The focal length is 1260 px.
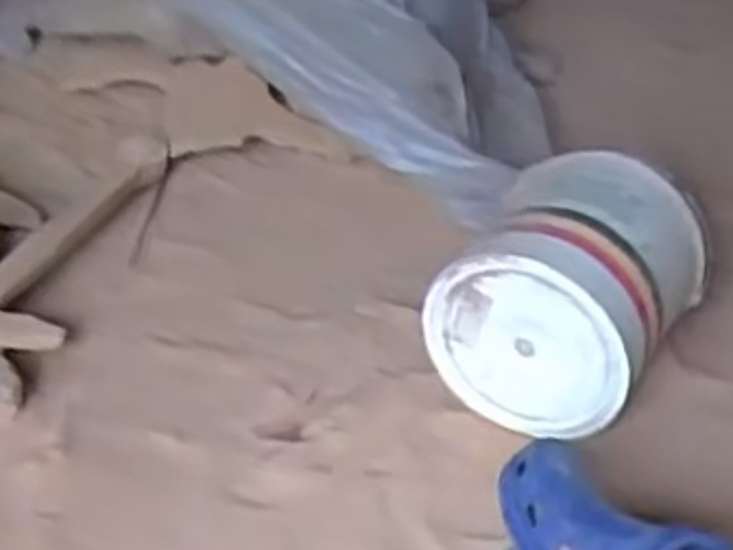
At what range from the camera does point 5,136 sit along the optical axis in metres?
1.367

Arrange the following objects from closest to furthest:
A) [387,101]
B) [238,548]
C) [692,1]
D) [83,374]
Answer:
[238,548]
[83,374]
[387,101]
[692,1]

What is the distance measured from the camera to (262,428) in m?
1.036

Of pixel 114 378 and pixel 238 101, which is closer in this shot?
pixel 114 378

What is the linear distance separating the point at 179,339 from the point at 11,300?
150 millimetres

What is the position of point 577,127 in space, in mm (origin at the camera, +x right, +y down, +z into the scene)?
(248, -173, 1478)

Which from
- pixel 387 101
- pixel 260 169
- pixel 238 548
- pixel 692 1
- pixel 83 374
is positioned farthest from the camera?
pixel 692 1

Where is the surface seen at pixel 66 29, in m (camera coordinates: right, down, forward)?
(-0.329, -0.269, 1.394)

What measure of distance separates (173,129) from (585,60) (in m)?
0.538

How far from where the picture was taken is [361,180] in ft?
4.418

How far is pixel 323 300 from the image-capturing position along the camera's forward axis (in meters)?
1.179

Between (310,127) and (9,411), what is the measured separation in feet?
1.661

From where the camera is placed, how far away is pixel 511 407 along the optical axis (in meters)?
1.041

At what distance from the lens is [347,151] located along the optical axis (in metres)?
1.371

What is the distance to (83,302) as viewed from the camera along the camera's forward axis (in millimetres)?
1155

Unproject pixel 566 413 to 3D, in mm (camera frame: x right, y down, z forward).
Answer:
(163, 113, 1021)

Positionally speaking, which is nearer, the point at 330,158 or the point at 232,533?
the point at 232,533

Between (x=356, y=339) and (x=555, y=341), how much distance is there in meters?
0.205

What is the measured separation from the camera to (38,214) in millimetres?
1232

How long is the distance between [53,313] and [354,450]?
0.318 metres

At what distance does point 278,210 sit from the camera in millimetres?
1323

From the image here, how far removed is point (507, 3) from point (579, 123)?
249 mm

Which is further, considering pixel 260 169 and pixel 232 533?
pixel 260 169
